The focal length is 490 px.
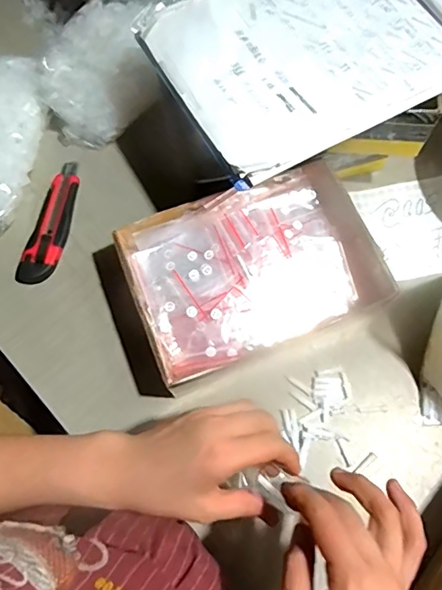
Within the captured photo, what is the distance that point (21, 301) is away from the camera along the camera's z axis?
0.57m

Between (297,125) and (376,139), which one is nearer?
(297,125)

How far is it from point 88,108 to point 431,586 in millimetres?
612

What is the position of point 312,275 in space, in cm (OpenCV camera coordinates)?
(10.1, -2.2, 53.6)

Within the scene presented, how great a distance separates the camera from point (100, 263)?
0.58 meters

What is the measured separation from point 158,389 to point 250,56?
35.2 cm

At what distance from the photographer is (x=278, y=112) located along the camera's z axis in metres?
0.45

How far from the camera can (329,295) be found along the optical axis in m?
0.54

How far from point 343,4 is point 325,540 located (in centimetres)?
49.5

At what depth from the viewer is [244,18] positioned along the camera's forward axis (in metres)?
0.49

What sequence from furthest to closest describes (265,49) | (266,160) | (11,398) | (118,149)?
(11,398) → (118,149) → (265,49) → (266,160)

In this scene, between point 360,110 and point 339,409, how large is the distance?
0.993 feet

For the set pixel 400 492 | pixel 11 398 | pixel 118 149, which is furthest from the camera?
pixel 11 398

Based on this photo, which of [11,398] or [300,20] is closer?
[300,20]

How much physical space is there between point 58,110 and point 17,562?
48.7 cm

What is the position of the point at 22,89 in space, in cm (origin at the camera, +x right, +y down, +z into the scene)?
(-23.9, -24.9, 59.7)

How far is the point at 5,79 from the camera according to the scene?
59.4 cm

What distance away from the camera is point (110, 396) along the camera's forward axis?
0.53m

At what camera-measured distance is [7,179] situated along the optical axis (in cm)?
56.5

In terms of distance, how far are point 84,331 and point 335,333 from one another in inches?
10.97

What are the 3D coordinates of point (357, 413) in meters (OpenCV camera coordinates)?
(0.146, 0.125, 0.521)

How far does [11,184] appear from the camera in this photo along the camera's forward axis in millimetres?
569

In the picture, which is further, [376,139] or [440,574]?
[376,139]
